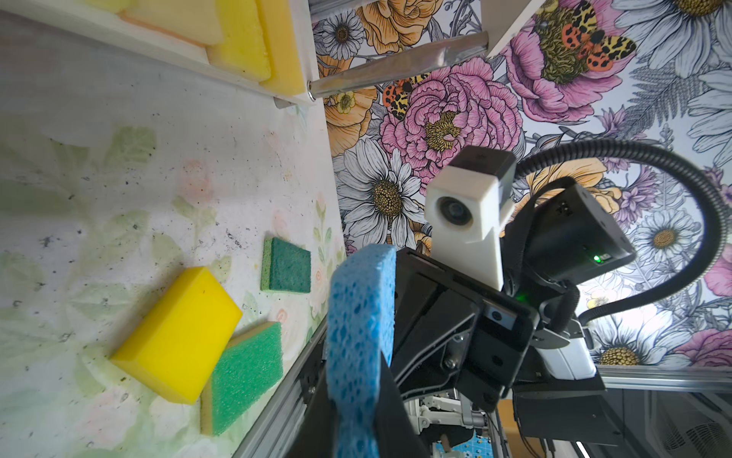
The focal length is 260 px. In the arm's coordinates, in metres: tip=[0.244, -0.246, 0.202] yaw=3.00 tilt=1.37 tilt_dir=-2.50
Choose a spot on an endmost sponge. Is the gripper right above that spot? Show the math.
Endmost sponge: at (286, 260)
Going straight down, the gripper lands at: (26, 345)
Error right in the image ≈ 0.244 m
Error up in the image ≈ 0.082 m
Image right, in the arm's axes = (cos(yaw), sin(yaw)) = (cos(3.00), sin(3.00)) = (-0.990, 0.141)
Image up, in the arm's axes = (-sin(yaw), cos(yaw)) = (-0.141, -0.990)
Move = error right × image right + error up × image up = 0.244 × (-0.990, 0.141) + 0.082 × (-0.141, -0.990) = (-0.253, -0.047) m
Target = tip + move = (0.244, -0.246) + (-0.253, -0.047) = (-0.009, -0.293) m
Distance to move = √((-0.253)² + (-0.047)²) = 0.257 m
Lined up (within 0.02 m)? 0.257 ≥ 0.02, so no
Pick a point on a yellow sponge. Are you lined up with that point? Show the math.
Yellow sponge: at (171, 352)
Going straight down, the gripper lands at: (26, 345)
Error right in the image ≈ 0.070 m
Error up in the image ≈ -0.012 m
Image right, in the arm's axes = (cos(yaw), sin(yaw)) = (cos(3.00), sin(3.00)) = (-0.990, 0.141)
Image up, in the arm's axes = (-sin(yaw), cos(yaw)) = (-0.141, -0.990)
Move = error right × image right + error up × image up = 0.070 × (-0.990, 0.141) + (-0.012) × (-0.141, -0.990) = (-0.068, 0.022) m
Target = tip + move = (0.244, -0.246) + (-0.068, 0.022) = (0.176, -0.224) m
Distance to move = √((-0.068)² + 0.022²) = 0.071 m
Lined up (within 0.02 m)? 0.071 ≥ 0.02, so no
